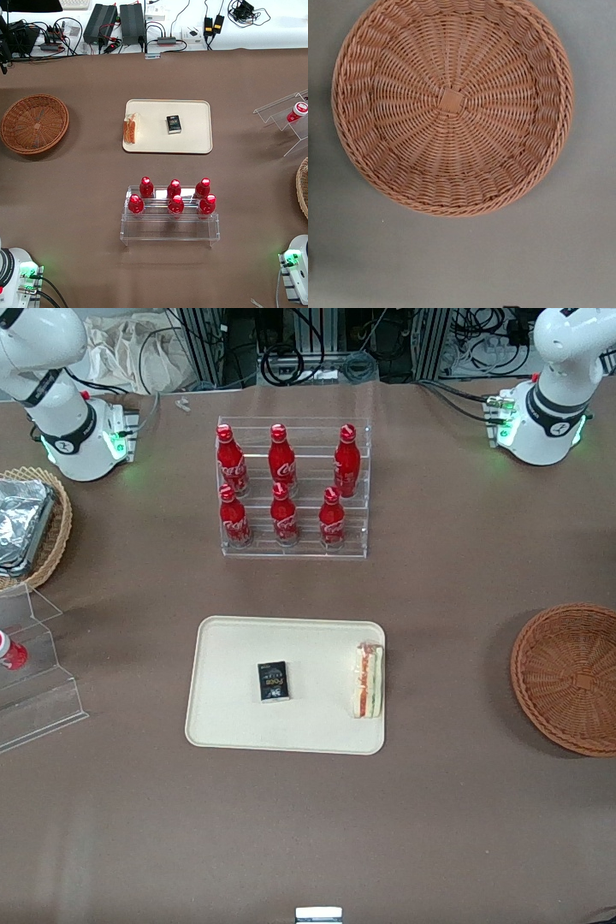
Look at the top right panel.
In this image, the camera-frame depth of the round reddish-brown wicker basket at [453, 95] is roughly 49.9 cm.
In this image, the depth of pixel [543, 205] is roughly 55.3 cm.
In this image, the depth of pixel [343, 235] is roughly 58.5 cm.
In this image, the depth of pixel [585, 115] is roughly 51.3 cm.
